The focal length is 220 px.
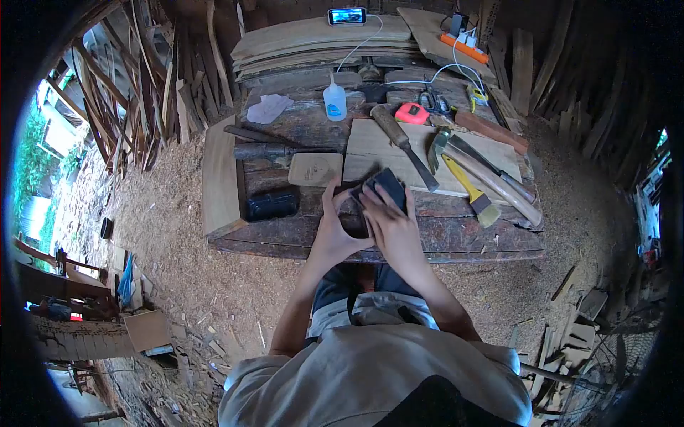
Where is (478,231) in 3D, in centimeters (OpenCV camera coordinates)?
(27.4, 3.0, 38.9)

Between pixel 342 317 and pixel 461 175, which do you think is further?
pixel 342 317

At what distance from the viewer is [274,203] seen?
0.419 metres

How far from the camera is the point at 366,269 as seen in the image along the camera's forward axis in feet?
2.283

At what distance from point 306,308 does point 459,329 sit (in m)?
0.304

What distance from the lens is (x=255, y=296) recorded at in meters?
1.213

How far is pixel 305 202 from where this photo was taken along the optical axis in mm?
424

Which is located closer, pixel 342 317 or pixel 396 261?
pixel 396 261

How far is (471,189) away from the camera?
1.275 ft

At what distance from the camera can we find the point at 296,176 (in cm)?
40.5

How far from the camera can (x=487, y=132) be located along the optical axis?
43.9 cm

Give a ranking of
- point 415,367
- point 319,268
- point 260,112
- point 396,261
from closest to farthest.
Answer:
point 415,367 < point 396,261 < point 319,268 < point 260,112

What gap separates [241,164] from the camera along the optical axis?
453 millimetres

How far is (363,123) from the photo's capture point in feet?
1.518

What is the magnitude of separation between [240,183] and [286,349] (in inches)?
13.93

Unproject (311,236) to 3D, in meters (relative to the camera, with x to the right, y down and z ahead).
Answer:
(-0.063, 0.036, 0.407)

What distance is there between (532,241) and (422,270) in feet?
1.069

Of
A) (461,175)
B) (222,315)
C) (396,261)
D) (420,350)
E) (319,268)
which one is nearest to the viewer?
(420,350)

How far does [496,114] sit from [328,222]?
586 millimetres

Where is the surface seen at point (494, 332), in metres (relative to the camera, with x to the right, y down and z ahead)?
(0.993, 0.771, 1.042)

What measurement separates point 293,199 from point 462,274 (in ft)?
3.927

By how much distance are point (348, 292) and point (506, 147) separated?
1.925ft

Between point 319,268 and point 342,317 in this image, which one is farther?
point 342,317
